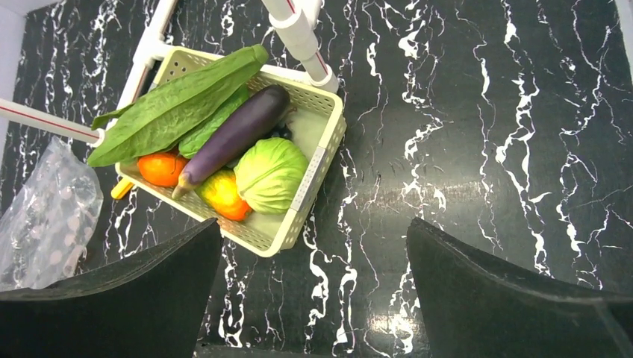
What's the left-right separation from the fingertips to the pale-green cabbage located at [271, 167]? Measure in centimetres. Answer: Left: 5.1 cm.
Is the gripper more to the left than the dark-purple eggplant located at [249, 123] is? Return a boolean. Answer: False
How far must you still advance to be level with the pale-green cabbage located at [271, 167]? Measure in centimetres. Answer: Approximately 18.6 cm.
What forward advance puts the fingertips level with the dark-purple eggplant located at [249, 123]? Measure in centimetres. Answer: Approximately 24.1 cm.
